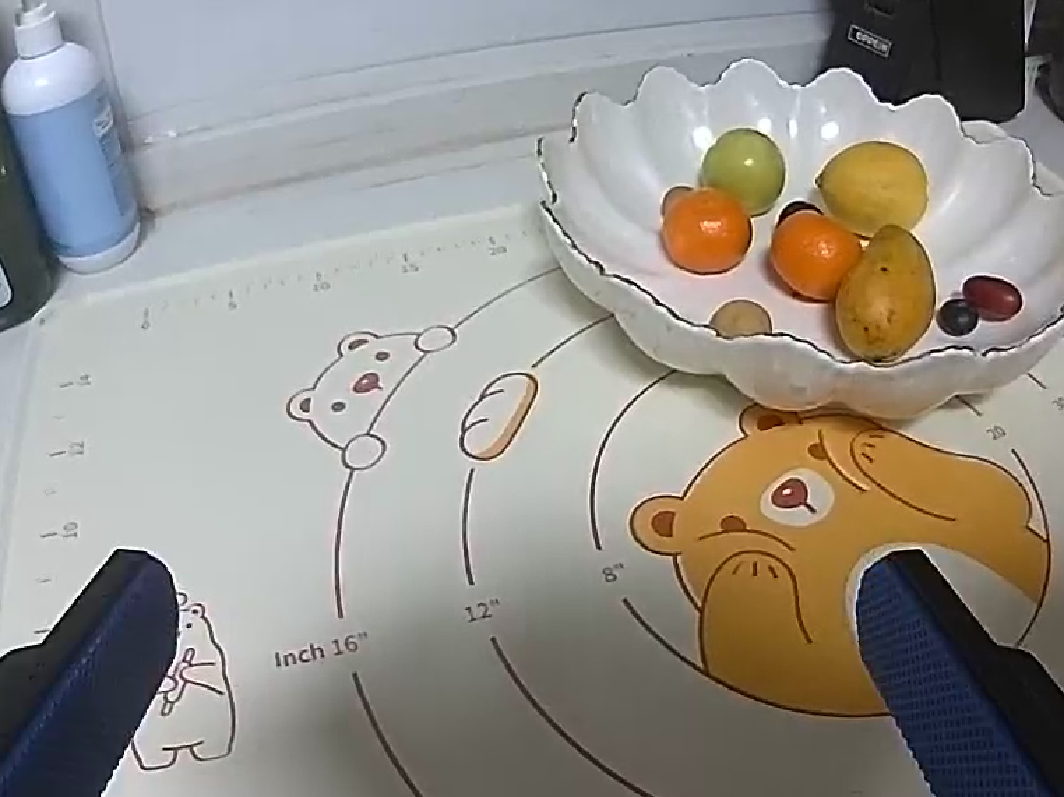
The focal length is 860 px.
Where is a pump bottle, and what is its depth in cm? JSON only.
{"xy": [67, 151], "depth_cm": 42.5}
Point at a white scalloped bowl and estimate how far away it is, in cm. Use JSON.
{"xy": [612, 151], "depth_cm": 47.4}
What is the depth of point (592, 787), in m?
0.241
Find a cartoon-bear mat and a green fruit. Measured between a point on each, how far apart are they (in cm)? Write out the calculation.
Cartoon-bear mat: at (388, 765), depth ≈ 24.8 cm
Green fruit: at (744, 165), depth ≈ 46.2 cm
Offset in the image plane ≈ 28.4 cm
Depth offset = 46.2 − 24.8 = 21.4 cm
Straight-line distance = √(offset in the image plane² + depth offset²) = √(28.4² + 21.4²) = 35.6 cm
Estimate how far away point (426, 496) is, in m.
0.340
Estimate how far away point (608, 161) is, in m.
0.471
